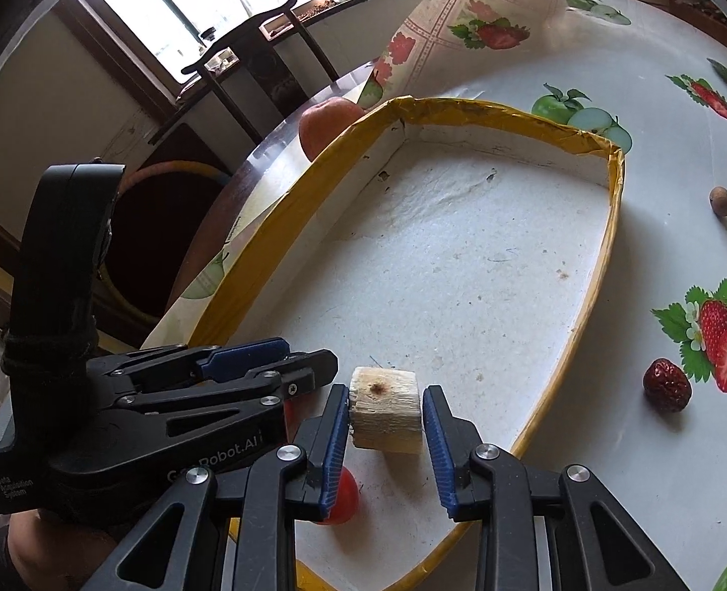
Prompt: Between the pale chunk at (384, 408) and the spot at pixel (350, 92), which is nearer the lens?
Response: the pale chunk at (384, 408)

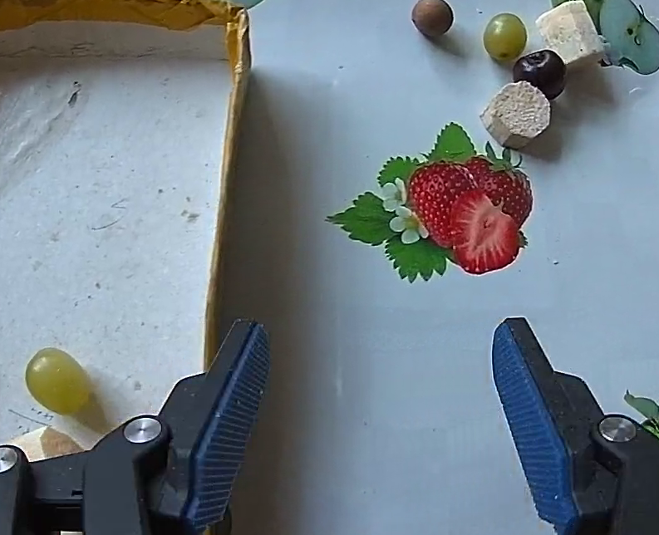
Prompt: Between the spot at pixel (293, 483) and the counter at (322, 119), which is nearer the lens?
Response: the spot at pixel (293, 483)

